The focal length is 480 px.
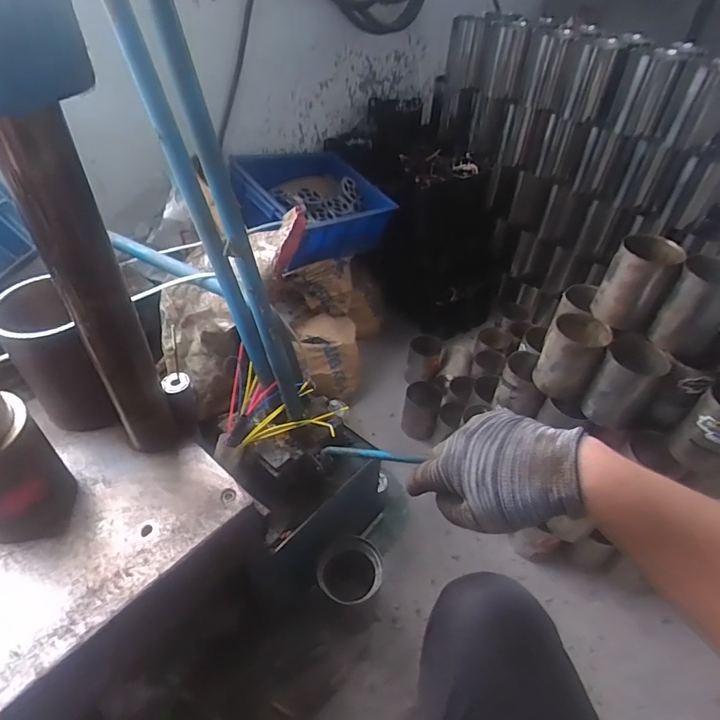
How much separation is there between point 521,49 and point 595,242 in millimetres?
546

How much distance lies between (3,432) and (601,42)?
1.445 m

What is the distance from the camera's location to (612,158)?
126.4 cm

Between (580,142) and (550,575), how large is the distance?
3.573ft

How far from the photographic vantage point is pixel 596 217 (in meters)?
1.308

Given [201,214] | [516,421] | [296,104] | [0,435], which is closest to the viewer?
[516,421]

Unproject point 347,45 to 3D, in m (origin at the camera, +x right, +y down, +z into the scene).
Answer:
(-0.035, -0.907, 1.391)

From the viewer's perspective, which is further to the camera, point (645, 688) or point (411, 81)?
point (411, 81)

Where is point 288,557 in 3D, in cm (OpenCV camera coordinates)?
(-13.9, 38.4, 92.7)

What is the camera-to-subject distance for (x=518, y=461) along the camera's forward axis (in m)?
0.362

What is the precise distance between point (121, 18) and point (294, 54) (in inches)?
35.30

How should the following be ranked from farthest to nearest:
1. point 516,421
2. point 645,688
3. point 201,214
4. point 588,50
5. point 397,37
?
point 397,37 → point 588,50 → point 645,688 → point 201,214 → point 516,421

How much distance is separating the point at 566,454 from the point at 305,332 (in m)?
0.957

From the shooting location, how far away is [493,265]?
157.2 centimetres

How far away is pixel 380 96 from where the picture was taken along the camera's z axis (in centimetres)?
157.7

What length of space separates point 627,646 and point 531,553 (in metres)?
0.219

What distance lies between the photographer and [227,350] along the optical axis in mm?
873

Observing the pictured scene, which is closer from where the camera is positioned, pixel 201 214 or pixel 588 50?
pixel 201 214

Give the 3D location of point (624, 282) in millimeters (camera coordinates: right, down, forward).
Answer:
(420, -122, 761)

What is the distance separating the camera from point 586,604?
0.930 meters

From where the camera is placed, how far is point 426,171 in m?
1.388

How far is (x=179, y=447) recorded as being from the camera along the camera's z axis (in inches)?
27.44

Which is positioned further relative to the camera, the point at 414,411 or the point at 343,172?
the point at 343,172
